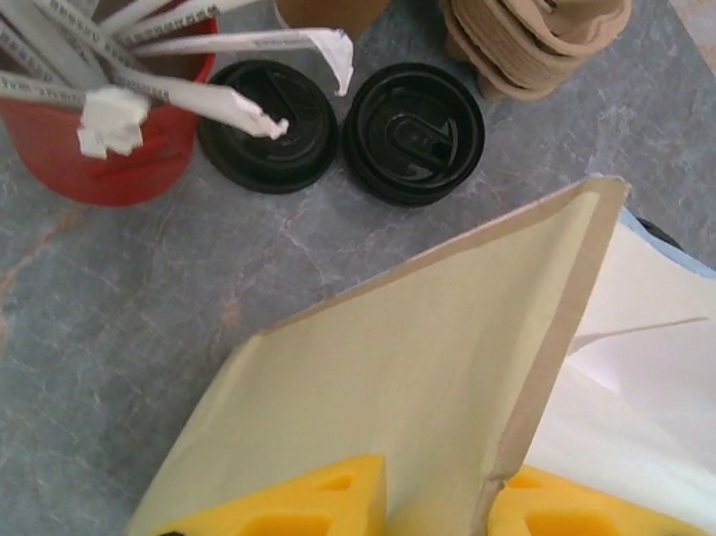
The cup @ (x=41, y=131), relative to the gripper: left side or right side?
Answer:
left
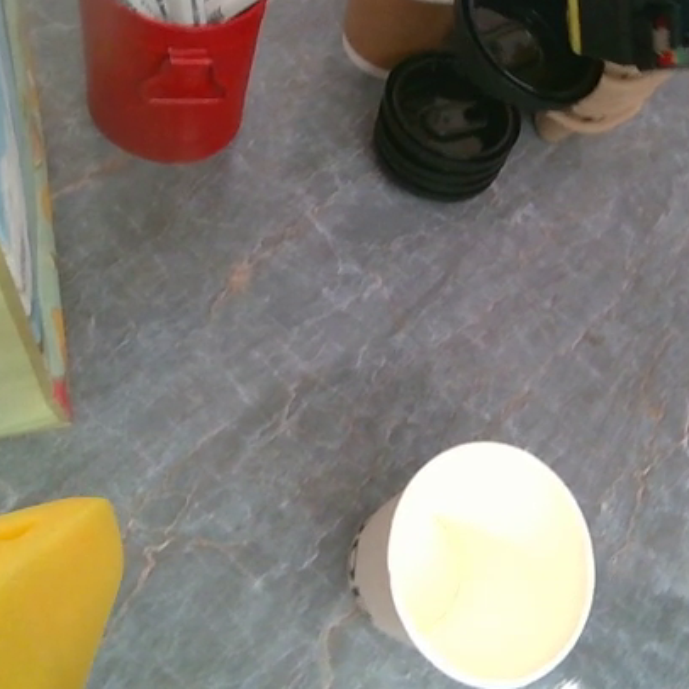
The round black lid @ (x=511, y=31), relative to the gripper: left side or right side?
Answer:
right
